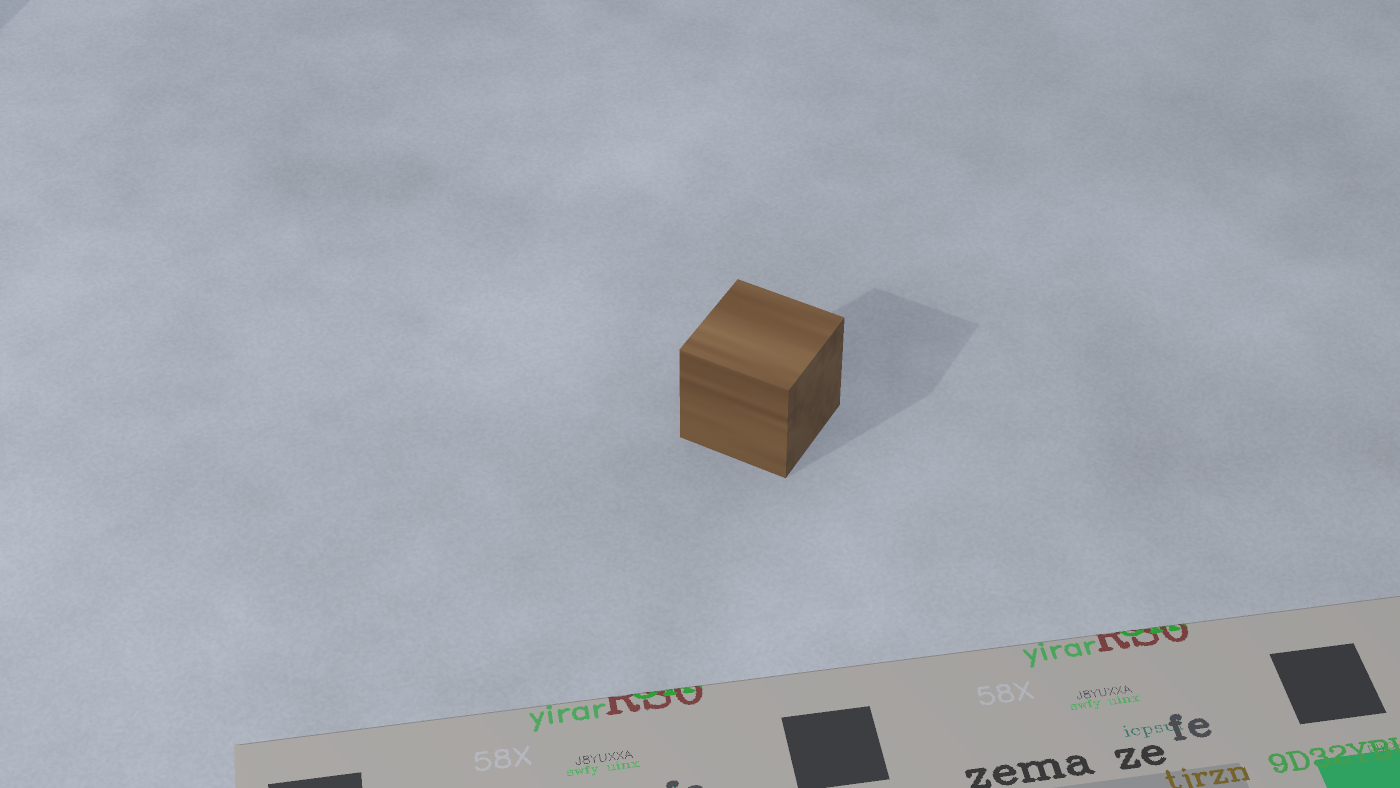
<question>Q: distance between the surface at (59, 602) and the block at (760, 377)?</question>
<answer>Roughly 0.128 metres.</answer>
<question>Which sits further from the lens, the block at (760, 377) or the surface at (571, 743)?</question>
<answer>The block at (760, 377).</answer>
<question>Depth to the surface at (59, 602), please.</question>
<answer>Roughly 0.414 metres.</answer>
